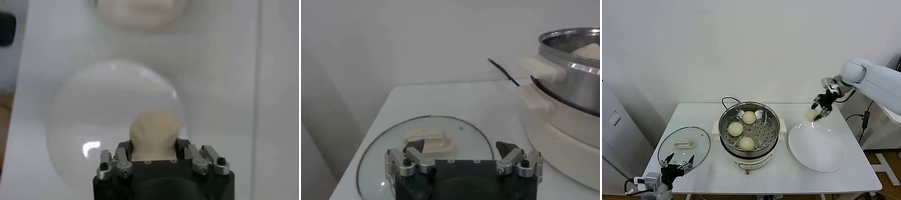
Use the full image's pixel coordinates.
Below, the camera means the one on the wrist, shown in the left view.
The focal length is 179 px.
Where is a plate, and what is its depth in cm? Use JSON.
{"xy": [78, 120], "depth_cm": 39.8}
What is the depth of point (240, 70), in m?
0.493
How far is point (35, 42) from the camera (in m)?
0.396
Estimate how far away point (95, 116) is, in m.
0.407
